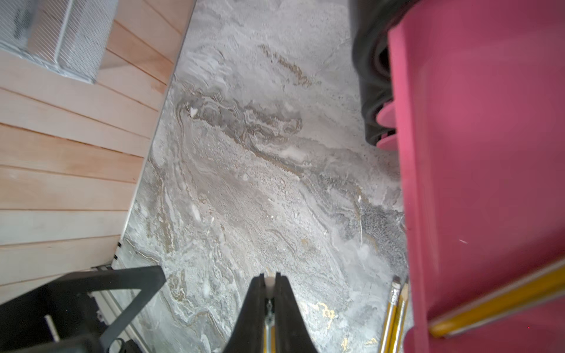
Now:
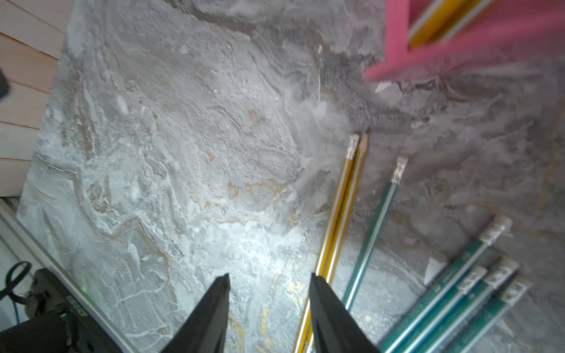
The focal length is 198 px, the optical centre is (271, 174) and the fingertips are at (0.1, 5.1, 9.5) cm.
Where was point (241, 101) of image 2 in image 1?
[294, 230]
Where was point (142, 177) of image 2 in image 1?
[213, 277]
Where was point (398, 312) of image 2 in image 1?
out of view
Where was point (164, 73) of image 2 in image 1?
[229, 193]
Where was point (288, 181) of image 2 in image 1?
[339, 309]
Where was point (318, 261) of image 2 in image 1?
out of view
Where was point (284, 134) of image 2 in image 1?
[332, 266]
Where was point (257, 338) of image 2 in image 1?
out of view
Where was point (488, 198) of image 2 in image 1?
out of view
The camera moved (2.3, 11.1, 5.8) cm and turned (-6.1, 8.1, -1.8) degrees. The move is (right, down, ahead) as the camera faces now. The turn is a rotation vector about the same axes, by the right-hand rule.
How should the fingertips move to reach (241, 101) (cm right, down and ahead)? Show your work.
In image 1: (294, 230)
Lens distortion: small, but non-square pixels can throw off triangulation
Estimated depth ≈ 20.6 cm
Right of the camera ≈ -3.1 cm
Down from the camera ≈ -7.0 cm
From the fingertips = (right, down, depth) - fingertips = (-3.1, -7.0, 20.6) - (0.1, 5.1, 9.5) = (-3.2, -12.1, 11.1) cm
Between the fingers? no
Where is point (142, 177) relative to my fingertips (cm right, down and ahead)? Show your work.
In image 1: (213, 277)
Lens distortion: small, but non-square pixels can throw off triangulation
Estimated depth ≈ 24.9 cm
Right of the camera = (x - centre x) × depth / focal length = (142 - 271) × 24.9 / 198 = -16.2 cm
Down from the camera = (y - centre y) × depth / focal length = (177 - 174) × 24.9 / 198 = 0.4 cm
From the fingertips = (right, down, depth) - fingertips = (-16.2, 0.4, 24.9) - (0.1, 5.1, 9.5) = (-16.3, -4.7, 15.4) cm
Between the fingers? no
